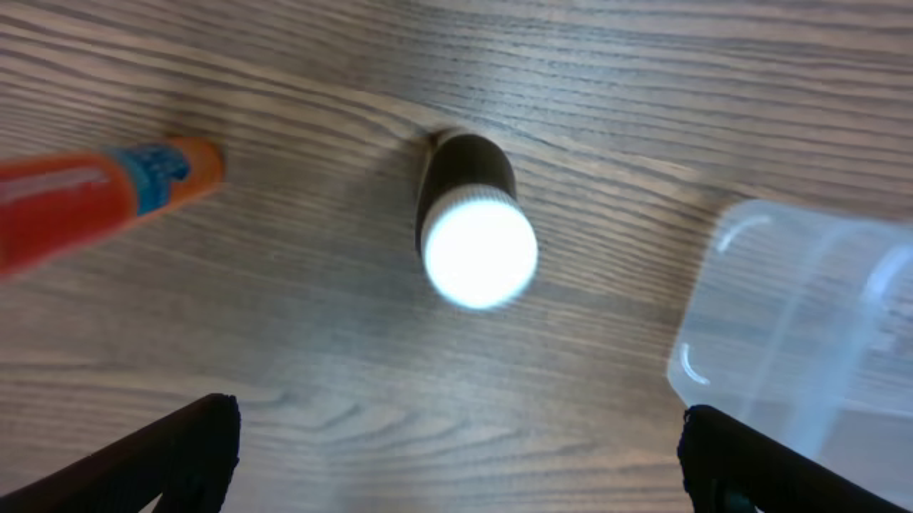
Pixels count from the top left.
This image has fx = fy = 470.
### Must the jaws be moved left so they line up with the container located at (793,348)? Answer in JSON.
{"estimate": false}

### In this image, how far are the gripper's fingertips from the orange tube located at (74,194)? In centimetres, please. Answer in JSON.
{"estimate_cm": 11.8}

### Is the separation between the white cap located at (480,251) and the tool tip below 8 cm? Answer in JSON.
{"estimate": true}

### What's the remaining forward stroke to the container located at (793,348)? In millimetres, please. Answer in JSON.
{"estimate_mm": 143}

